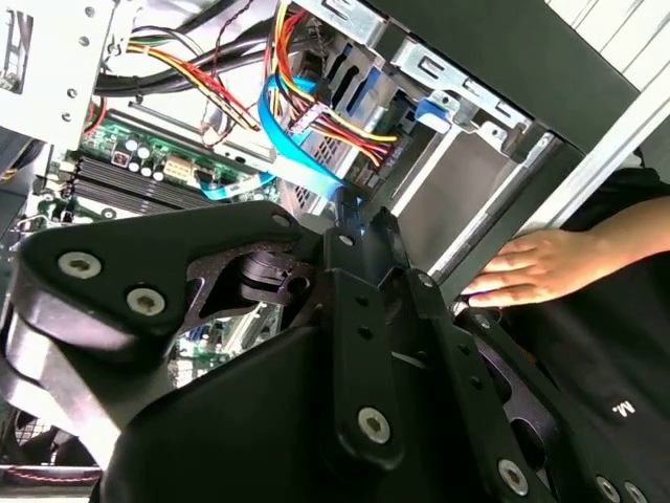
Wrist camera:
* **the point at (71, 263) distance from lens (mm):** 68
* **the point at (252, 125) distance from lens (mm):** 267
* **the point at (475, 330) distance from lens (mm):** 117
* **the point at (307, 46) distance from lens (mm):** 246
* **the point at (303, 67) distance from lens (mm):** 283
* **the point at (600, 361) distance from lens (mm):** 567
